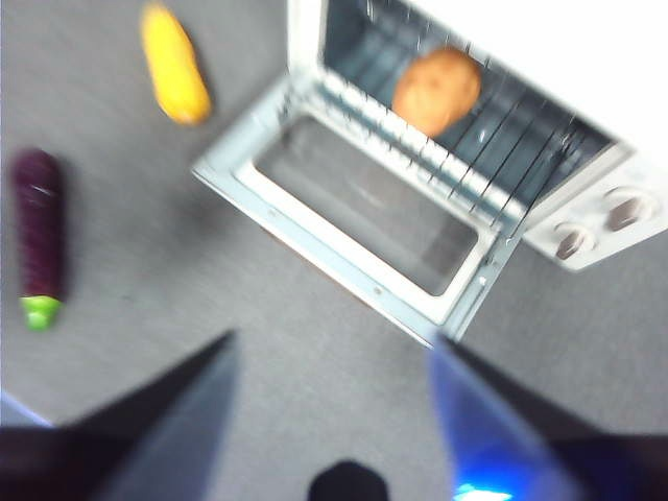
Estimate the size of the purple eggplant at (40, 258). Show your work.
Physical size ~ 16.7 cm
Edge pixels: (35, 150), (44, 329)
Size in pixels = sqrt((44 - 35)**2 + (329 - 150)**2) = 179 px
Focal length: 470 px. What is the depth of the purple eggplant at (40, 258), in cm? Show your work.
Distance = focal length * physical size / size in pixels = 470 * 16.7 / 179 = 43.8 cm
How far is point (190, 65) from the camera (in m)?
0.496
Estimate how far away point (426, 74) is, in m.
0.394
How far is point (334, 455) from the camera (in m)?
0.425
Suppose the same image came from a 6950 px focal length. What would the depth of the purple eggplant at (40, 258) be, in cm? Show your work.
Distance = focal length * physical size / size in pixels = 6950 * 16.7 / 179 = 648.4 cm
